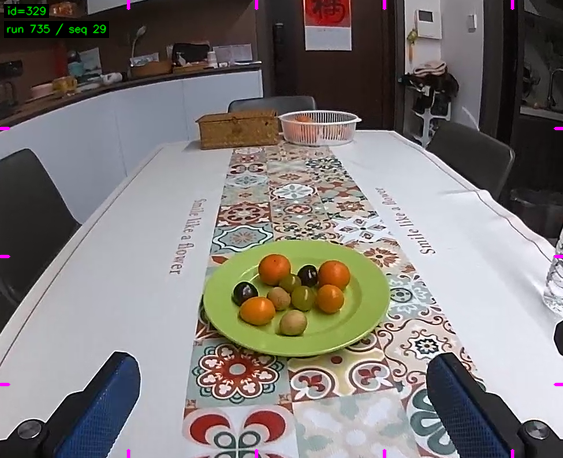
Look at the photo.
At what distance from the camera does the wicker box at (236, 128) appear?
109 cm

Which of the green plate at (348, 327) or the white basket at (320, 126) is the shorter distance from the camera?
the green plate

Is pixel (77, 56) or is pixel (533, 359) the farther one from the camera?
pixel (77, 56)

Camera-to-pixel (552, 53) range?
200 cm

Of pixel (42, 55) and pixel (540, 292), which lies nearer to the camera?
pixel (540, 292)

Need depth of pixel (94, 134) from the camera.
161 cm

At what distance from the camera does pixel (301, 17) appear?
216 cm

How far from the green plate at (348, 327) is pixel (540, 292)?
30 cm

